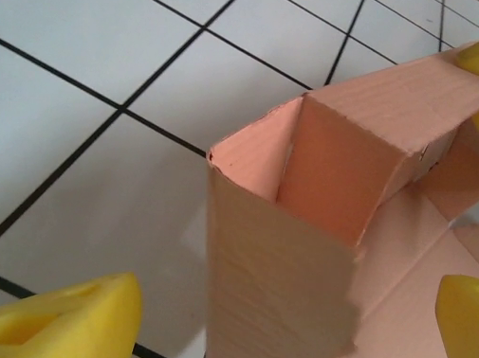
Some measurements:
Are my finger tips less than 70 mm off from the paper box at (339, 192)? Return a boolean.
True
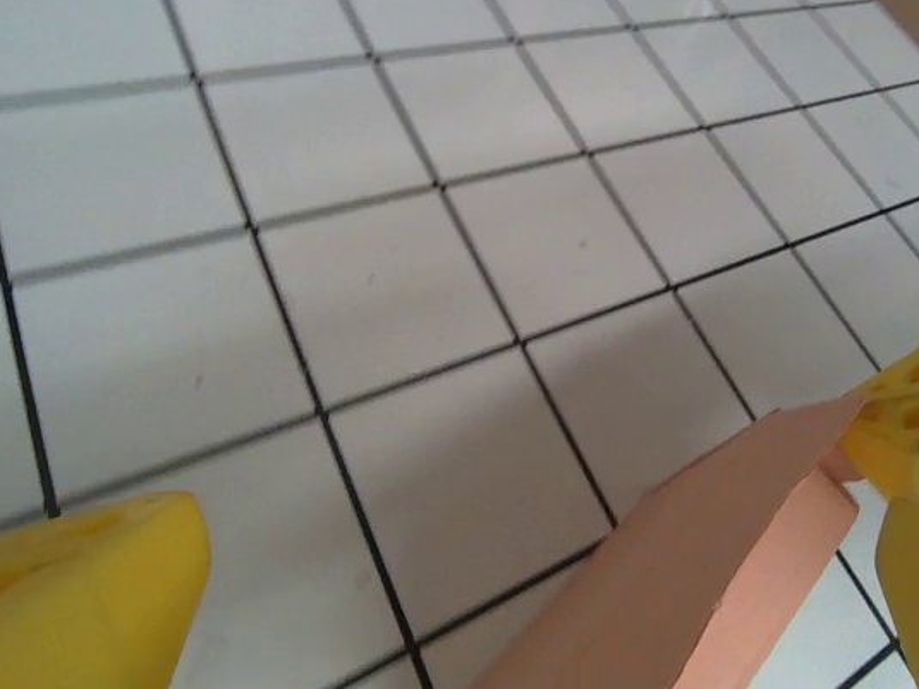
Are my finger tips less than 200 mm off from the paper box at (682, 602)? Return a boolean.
True
